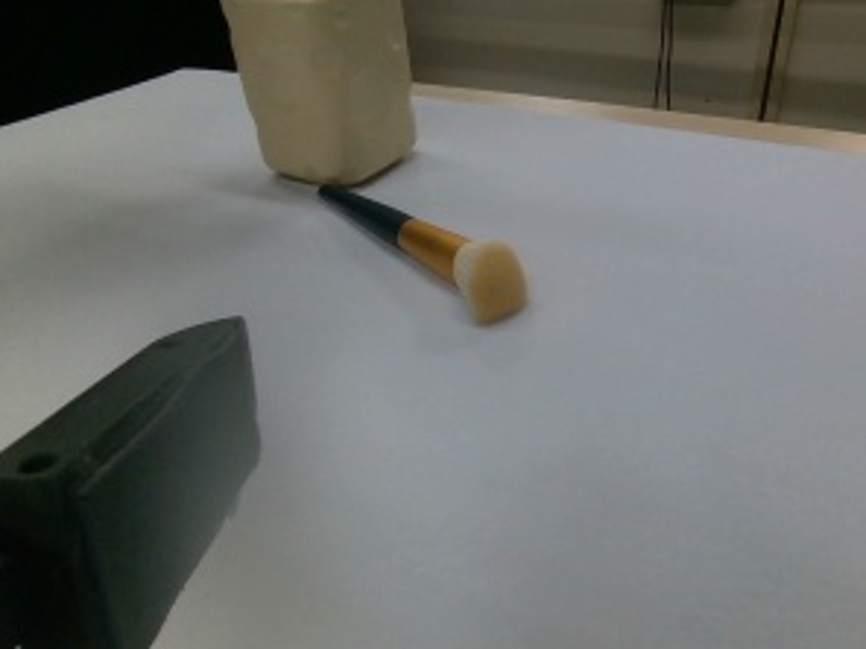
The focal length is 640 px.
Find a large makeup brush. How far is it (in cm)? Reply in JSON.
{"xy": [472, 261], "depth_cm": 26.5}
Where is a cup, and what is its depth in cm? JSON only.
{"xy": [317, 33], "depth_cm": 33.1}
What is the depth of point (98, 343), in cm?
26.9
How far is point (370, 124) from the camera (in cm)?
37.5
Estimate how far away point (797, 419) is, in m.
0.214
